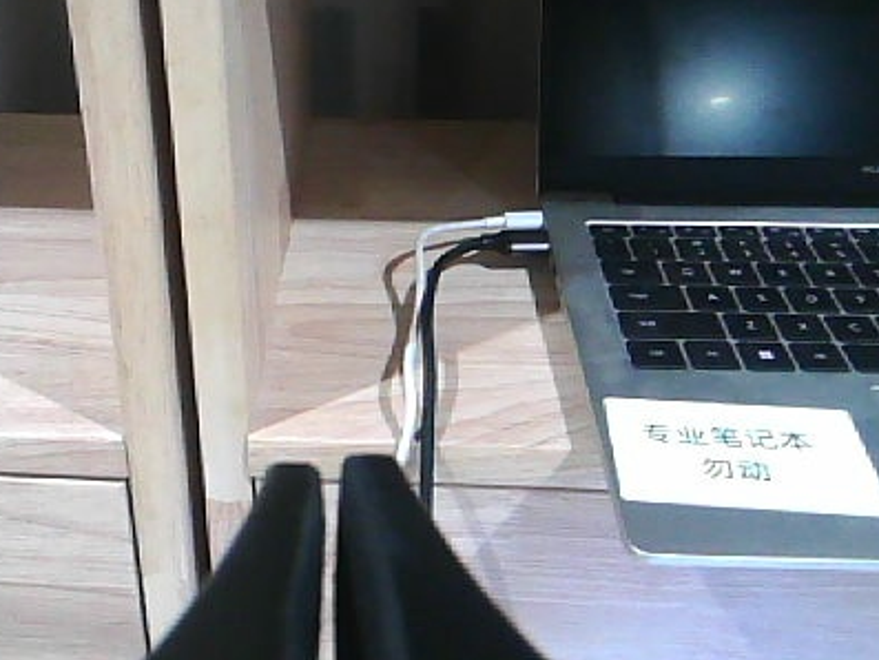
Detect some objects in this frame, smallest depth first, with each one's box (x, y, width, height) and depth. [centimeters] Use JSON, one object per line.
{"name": "thin dark wire", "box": [416, 233, 91, 276], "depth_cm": 37.2}
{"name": "white cable", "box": [394, 210, 148, 257], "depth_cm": 48.7}

